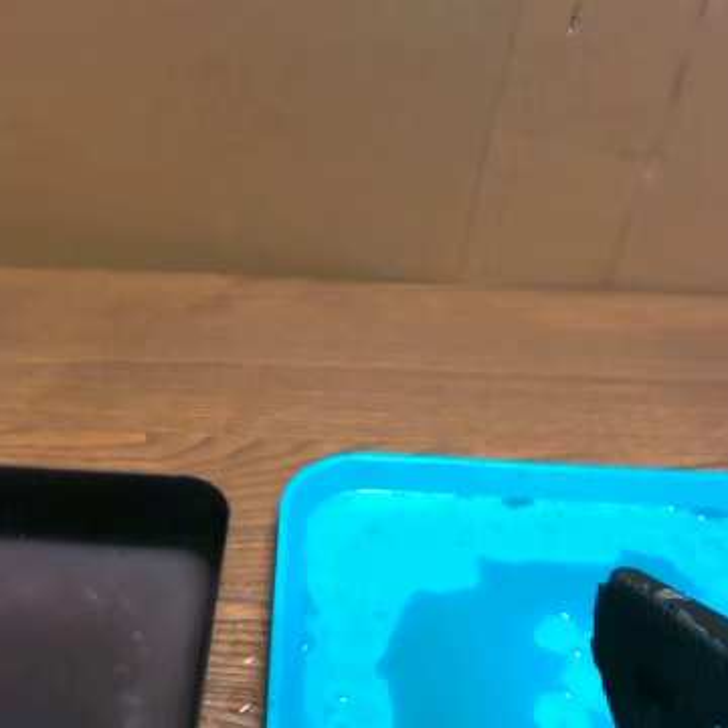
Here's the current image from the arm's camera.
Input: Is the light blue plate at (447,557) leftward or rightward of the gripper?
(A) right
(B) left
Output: (A)
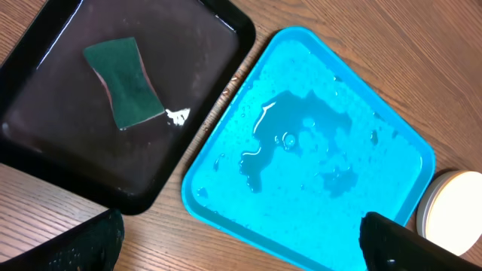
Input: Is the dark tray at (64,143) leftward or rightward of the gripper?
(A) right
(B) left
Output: (B)
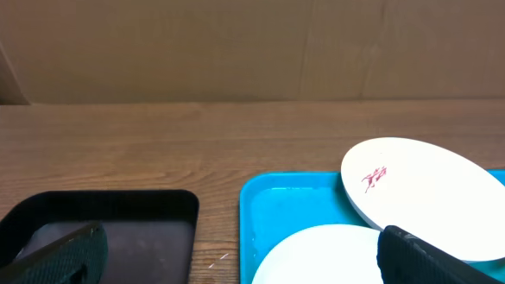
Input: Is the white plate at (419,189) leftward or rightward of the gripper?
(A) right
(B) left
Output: (A)
